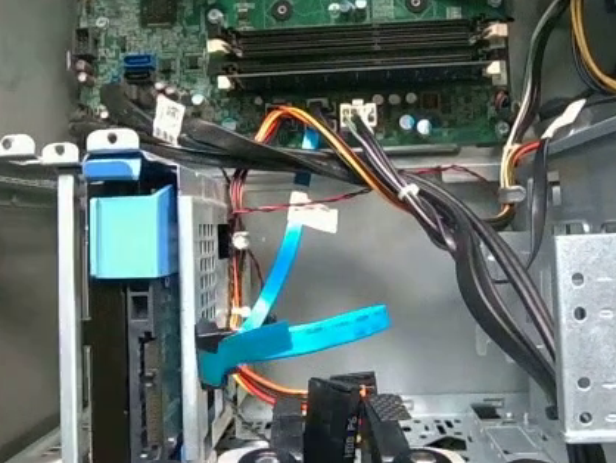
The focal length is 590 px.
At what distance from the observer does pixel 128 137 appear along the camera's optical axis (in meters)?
0.188

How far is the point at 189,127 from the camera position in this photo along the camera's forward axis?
26.1 cm

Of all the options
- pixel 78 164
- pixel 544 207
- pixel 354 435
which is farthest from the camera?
pixel 544 207

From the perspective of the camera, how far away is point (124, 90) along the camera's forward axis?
0.947 feet

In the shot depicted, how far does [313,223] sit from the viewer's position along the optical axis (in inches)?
11.05

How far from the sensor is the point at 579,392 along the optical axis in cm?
17.6

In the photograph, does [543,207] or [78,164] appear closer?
[78,164]

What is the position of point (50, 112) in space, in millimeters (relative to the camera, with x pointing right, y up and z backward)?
(-138, 64, -307)

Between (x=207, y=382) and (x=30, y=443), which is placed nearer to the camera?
(x=207, y=382)

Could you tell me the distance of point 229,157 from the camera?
26.9 centimetres

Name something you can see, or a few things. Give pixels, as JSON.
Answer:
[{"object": "black cable plug", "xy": [338, 407]}, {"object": "blue flat cable", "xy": [302, 338]}]

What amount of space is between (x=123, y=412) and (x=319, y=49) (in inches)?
8.38

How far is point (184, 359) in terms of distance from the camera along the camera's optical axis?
19.9 cm

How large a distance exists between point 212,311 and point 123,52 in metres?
0.185

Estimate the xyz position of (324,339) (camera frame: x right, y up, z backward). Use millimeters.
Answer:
(6, -41, -227)

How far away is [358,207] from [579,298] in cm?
17.9

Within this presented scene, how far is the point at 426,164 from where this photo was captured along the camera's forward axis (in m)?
0.331

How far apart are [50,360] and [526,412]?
256 mm
